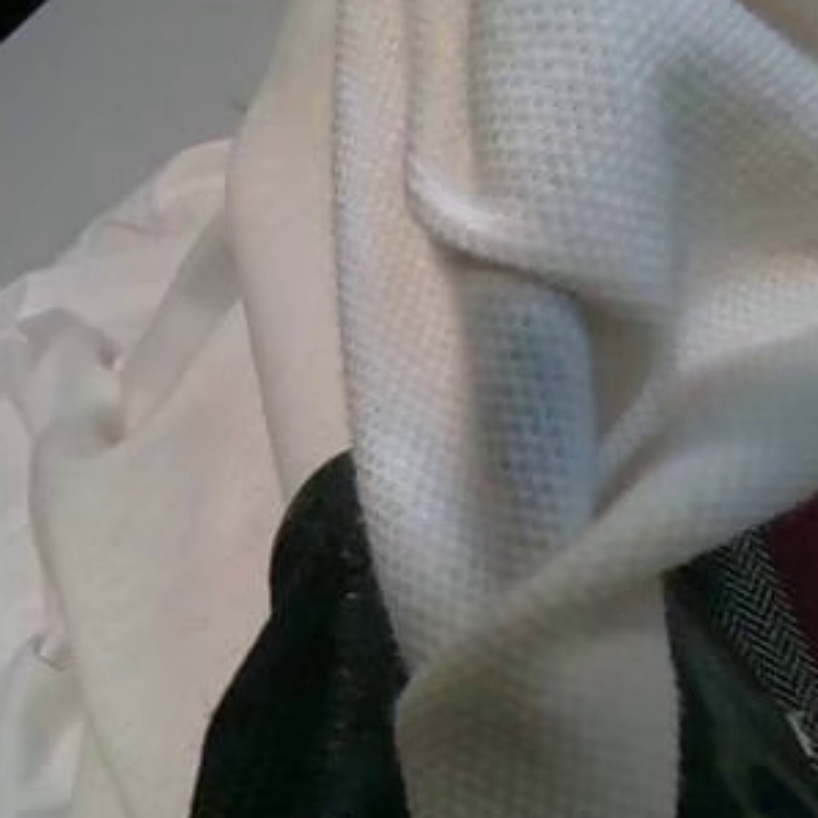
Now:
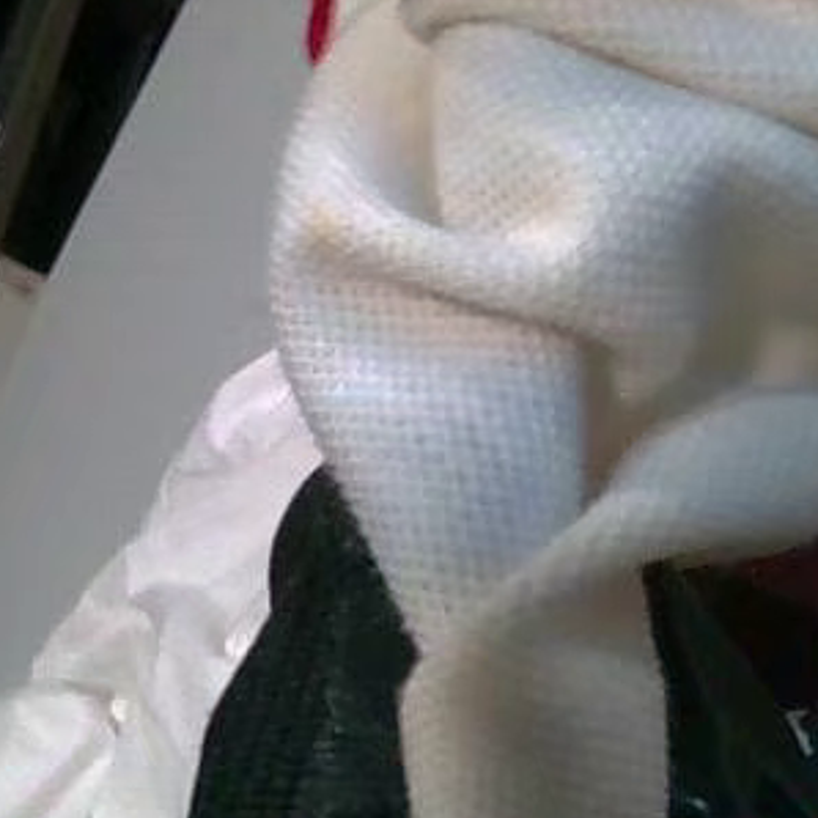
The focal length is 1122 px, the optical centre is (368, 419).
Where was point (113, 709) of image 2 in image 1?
out of view
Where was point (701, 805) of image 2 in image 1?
on the gripper
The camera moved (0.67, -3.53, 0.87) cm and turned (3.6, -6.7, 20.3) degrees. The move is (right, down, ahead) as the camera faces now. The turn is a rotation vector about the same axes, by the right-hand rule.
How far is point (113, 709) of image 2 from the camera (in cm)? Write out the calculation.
Match in image 1: out of view, so can't triangulate
Estimated depth ~ 35.0 cm
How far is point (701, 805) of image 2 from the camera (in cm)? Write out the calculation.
Match in image 1: it moves with the camera, so can't triangulate
Estimated depth ~ 6.2 cm
